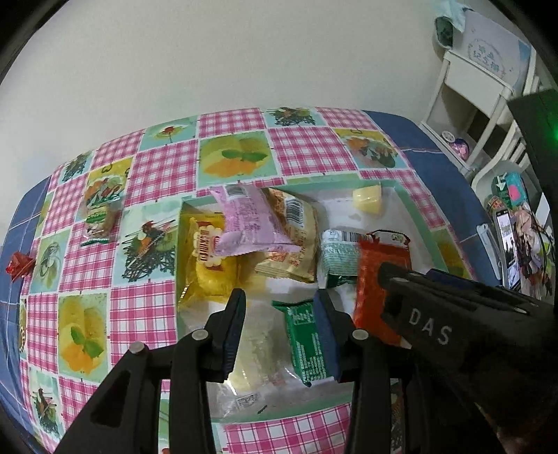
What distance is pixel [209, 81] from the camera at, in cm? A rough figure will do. ~32 cm
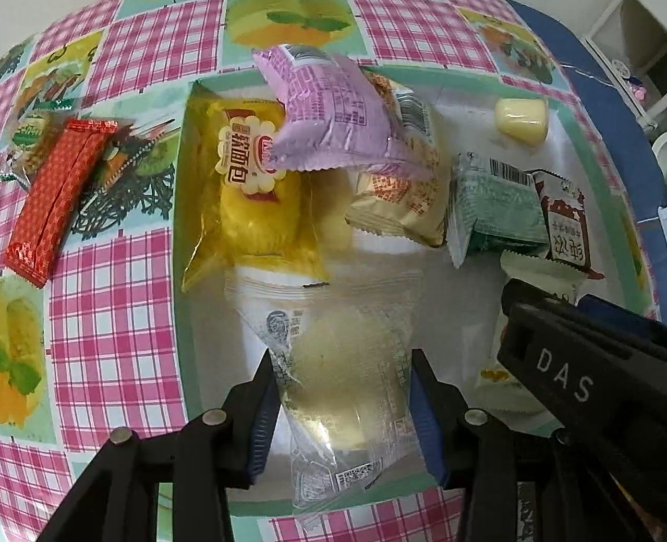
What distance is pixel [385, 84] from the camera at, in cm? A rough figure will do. ~15 cm
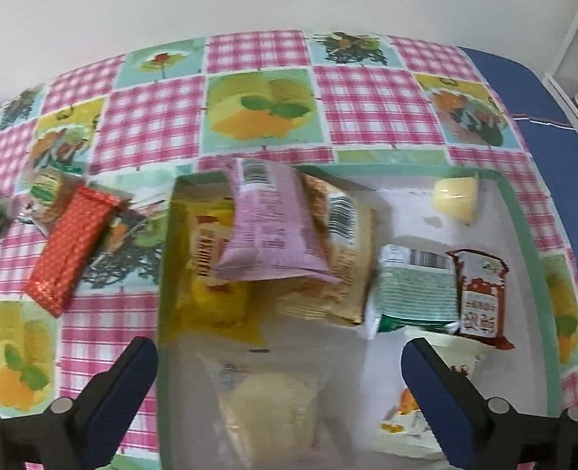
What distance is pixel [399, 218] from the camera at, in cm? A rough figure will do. ~25 cm
